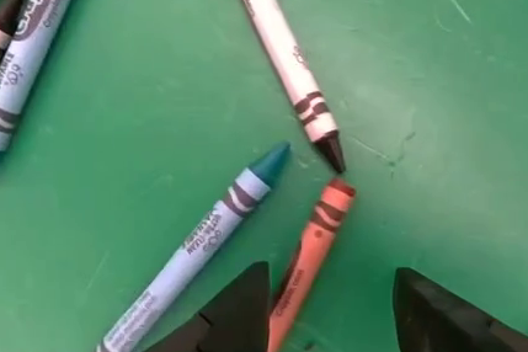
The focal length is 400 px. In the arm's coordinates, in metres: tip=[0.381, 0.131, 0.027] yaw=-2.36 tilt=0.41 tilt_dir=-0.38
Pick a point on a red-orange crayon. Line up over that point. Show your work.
Red-orange crayon: pixel (315, 241)
Where the gripper would land: (337, 278)
Offset right in the picture: about -0.006 m
Offset up in the picture: about 0.011 m
Picture right, in the arm's axes = (cos(yaw), sin(yaw)) = (cos(-2.36), sin(-2.36)) = (-0.710, -0.704)
Picture up, in the arm's axes = (-sin(yaw), cos(yaw)) = (0.704, -0.710)
Move = offset right * picture right + offset up * picture up = -0.006 * (-0.710, -0.704) + 0.011 * (0.704, -0.710) = (0.012, -0.004) m
Goal = tip + move = (0.381, 0.131) + (0.012, -0.004) = (0.393, 0.127) m
Distance to move = sqrt(0.012^2 + (-0.004)^2) = 0.013 m
Lined up before moving (within 0.02 m)? 0.013 < 0.02, so yes
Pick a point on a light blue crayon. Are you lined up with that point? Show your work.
Light blue crayon: pixel (200, 245)
Where the gripper would land: (337, 278)
Offset right in the picture: about -0.038 m
Offset up in the picture: about 0.010 m
Picture right, in the arm's axes = (cos(yaw), sin(yaw)) = (cos(-2.36), sin(-2.36)) = (-0.710, -0.704)
Picture up, in the arm's axes = (-sin(yaw), cos(yaw)) = (0.704, -0.710)
Move = offset right * picture right + offset up * picture up = -0.038 * (-0.710, -0.704) + 0.010 * (0.704, -0.710) = (0.034, 0.020) m
Goal = tip + move = (0.381, 0.131) + (0.034, 0.020) = (0.415, 0.151) m
Distance to move = sqrt(0.034^2 + 0.020^2) = 0.039 m
Lined up (within 0.02 m)? 0.039 >= 0.02, so no
